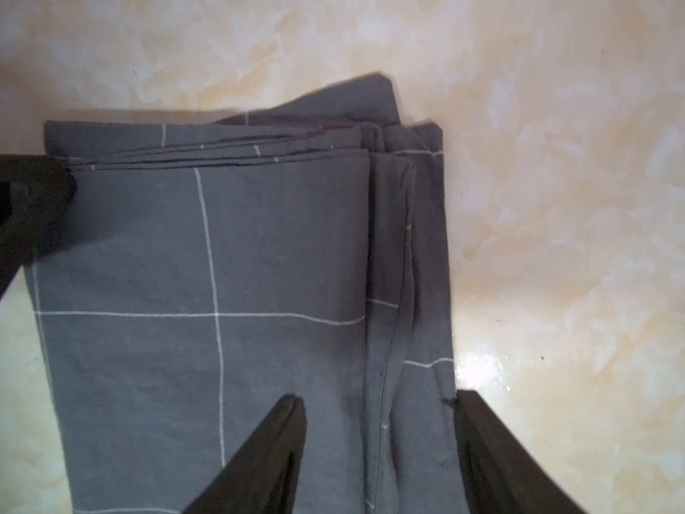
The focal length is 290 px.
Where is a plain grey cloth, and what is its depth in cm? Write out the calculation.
Position in the image: (239, 272)
Edges: (38, 320), (449, 291)
Size in pixels = √((449 - 38)² + (320 - 291)²) = 412 px
Real size ≈ 19.7 cm
Distance from the camera = focal length · real size / size in pixels = 290 · 19.7 / 412 = 13.9 cm
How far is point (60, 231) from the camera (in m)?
0.134
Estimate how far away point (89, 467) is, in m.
0.147
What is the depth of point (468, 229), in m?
0.145
